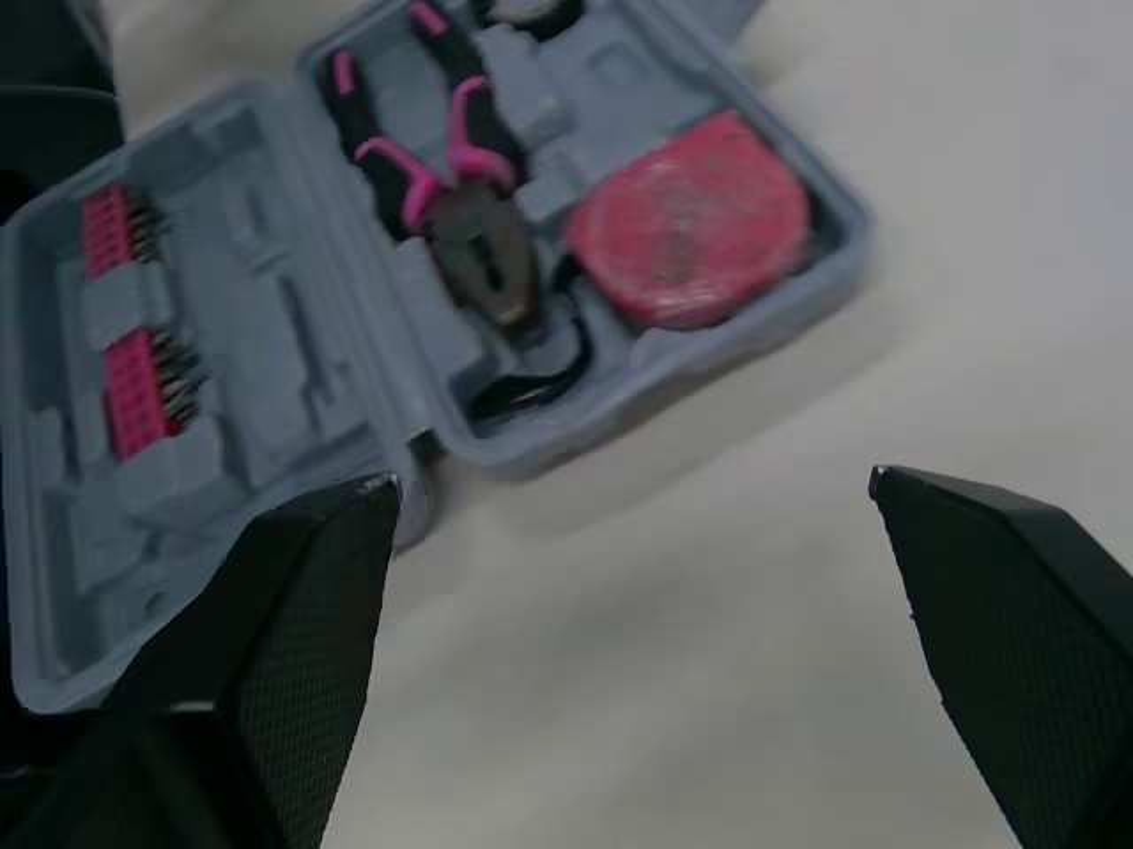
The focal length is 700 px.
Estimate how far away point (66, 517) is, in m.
0.20
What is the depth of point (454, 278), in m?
0.20
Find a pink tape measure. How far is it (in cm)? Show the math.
Location: (691, 223)
Endpoints: (604, 294), (785, 164)
Apparent span = √((785 − 604)² + (294 − 164)²) = 223 px
Real span ≈ 5.8 cm
Depth = focal length × real span / apparent span = 700 × 5.8 / 223 = 18.2 cm
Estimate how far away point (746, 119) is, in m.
0.20
